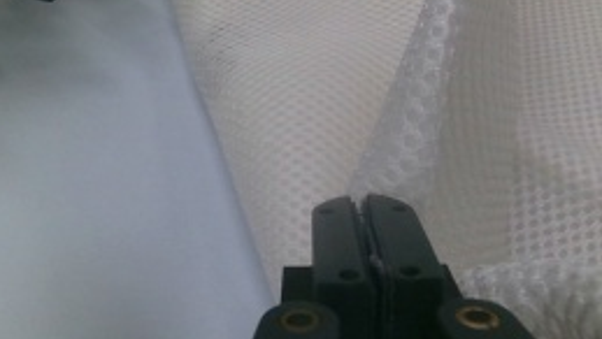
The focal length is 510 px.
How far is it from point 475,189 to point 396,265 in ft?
0.311

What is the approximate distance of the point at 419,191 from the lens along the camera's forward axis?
0.128 metres

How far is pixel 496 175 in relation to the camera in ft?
0.561

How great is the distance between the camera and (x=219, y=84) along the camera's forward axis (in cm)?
20.8

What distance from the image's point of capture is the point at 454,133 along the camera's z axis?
166mm

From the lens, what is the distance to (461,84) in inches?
6.78

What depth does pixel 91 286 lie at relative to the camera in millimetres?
166

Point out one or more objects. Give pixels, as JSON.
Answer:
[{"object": "mesh", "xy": [579, 105]}]

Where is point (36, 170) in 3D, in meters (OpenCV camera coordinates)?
(-0.107, 0.001, 0.207)

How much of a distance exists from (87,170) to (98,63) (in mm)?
70

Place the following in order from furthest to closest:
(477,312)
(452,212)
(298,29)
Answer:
1. (298,29)
2. (452,212)
3. (477,312)

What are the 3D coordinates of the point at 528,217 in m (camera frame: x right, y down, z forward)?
(0.076, 0.016, 0.165)

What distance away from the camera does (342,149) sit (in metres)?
0.173

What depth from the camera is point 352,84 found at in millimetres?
195

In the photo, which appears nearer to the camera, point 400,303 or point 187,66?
point 400,303

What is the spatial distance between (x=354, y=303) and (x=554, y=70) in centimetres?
17.4

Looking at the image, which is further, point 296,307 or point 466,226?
point 466,226
